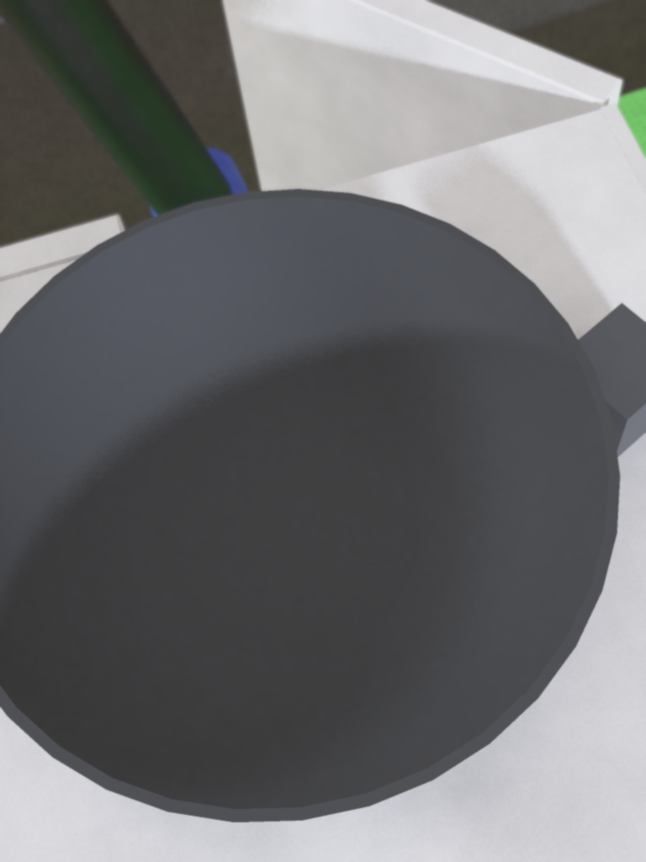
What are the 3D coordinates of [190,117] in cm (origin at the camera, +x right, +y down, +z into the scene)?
(-15.7, -37.1, 138.5)

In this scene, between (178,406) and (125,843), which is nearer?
(125,843)

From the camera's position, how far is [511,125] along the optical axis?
459 millimetres

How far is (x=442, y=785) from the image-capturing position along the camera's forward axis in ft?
1.048

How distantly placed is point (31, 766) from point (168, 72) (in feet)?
3.626

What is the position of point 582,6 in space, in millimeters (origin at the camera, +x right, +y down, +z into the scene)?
(321, -525, 1447)

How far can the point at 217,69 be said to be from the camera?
1.334 meters

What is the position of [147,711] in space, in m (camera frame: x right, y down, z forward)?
(-0.047, 0.076, 0.315)

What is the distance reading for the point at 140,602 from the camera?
344 mm

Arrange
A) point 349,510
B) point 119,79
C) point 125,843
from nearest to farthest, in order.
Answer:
point 125,843, point 349,510, point 119,79

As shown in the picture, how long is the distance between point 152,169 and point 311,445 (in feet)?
1.889

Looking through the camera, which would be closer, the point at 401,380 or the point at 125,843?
the point at 125,843

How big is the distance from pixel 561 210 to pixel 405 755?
20.1 cm

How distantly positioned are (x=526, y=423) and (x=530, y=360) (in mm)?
18

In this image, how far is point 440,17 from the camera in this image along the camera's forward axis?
44.5 cm

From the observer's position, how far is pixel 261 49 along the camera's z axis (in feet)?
1.686

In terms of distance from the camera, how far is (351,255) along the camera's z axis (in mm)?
358

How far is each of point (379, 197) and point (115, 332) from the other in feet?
0.363

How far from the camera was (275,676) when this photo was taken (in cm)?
33.2

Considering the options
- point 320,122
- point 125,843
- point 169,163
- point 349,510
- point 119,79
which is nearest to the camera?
point 125,843

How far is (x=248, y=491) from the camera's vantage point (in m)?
0.359

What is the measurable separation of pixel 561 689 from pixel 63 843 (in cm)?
14.4
